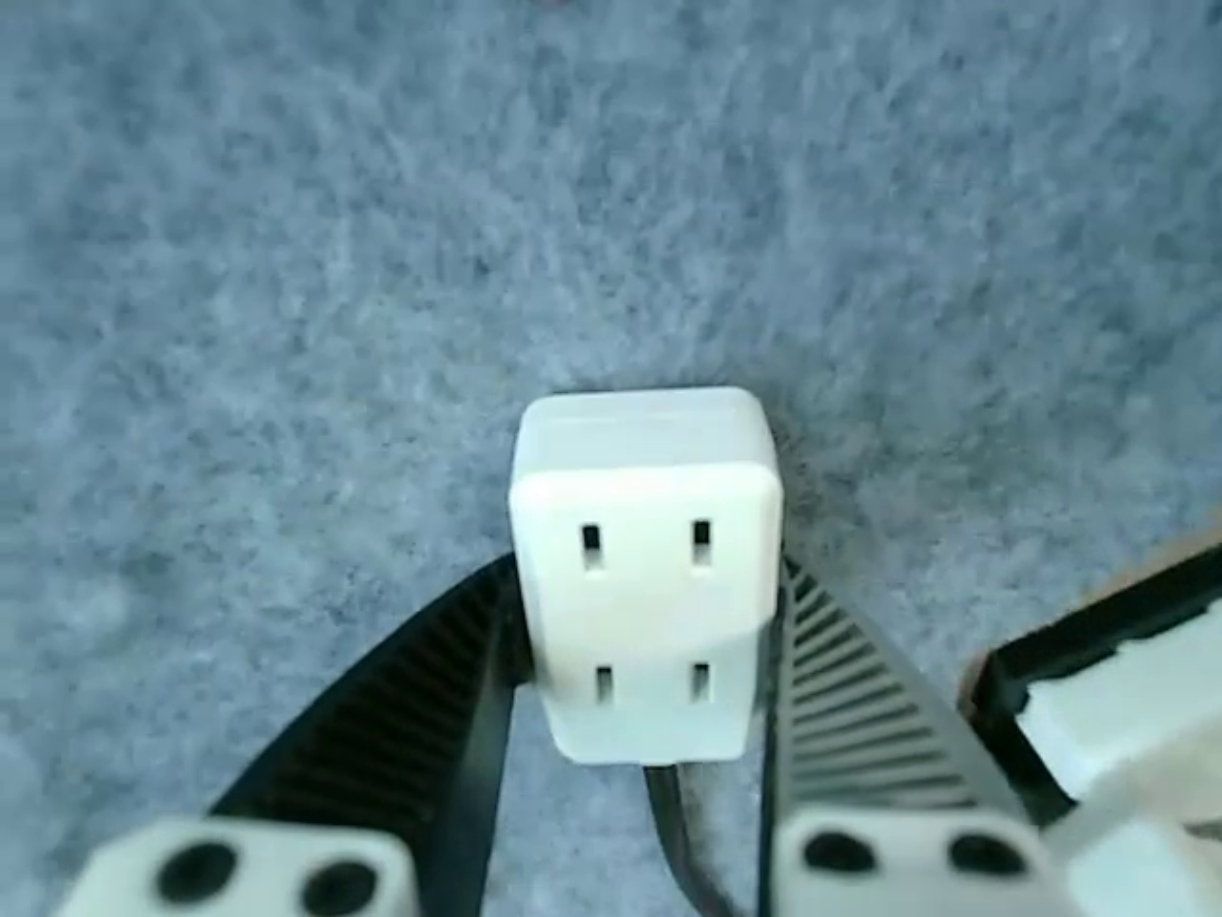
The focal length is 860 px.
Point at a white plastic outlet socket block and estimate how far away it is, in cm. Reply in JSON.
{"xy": [648, 505], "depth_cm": 9.6}
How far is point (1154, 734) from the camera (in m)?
0.132
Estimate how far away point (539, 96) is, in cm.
8.5
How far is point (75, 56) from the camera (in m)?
0.078
